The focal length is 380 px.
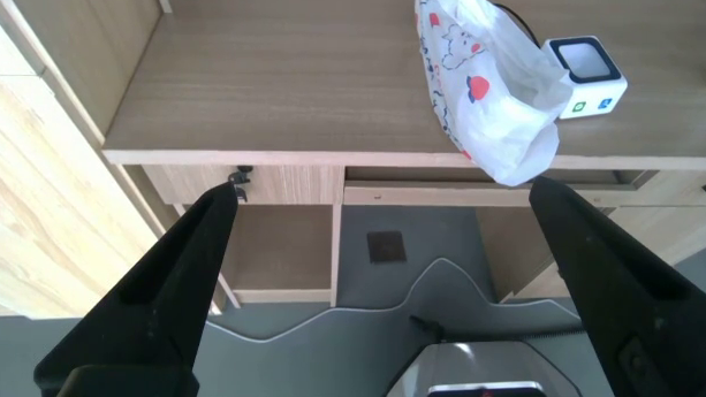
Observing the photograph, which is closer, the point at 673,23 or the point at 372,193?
the point at 372,193

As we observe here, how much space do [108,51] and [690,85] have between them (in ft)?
2.996

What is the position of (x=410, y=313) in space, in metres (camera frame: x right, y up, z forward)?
(0.164, -0.330, 1.073)

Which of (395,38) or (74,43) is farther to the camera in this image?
(395,38)

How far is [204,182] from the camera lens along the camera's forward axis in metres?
0.545

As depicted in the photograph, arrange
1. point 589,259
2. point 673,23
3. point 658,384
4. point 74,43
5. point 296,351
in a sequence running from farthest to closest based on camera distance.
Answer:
point 296,351
point 673,23
point 74,43
point 589,259
point 658,384

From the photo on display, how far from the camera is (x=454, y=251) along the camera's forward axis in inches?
47.18

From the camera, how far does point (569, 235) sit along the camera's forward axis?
0.358ft

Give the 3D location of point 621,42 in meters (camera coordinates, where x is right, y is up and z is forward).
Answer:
(0.505, 0.295, 0.727)

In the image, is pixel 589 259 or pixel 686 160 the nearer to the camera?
pixel 589 259

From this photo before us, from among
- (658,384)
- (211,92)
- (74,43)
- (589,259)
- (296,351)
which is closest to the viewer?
(658,384)

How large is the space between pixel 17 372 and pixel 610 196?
137.6 cm

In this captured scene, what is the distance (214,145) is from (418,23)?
1.087ft

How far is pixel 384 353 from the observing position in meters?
1.006

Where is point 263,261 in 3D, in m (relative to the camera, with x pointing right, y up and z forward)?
(-0.237, -0.169, 0.994)

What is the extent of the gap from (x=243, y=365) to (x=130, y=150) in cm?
69.8

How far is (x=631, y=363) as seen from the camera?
0.084 metres

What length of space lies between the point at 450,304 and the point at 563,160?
66.5 cm

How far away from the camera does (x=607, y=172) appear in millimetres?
636

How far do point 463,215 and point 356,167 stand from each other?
2.603ft

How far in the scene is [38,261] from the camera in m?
0.683

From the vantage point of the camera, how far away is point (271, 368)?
0.964 m

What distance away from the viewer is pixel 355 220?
4.068 ft
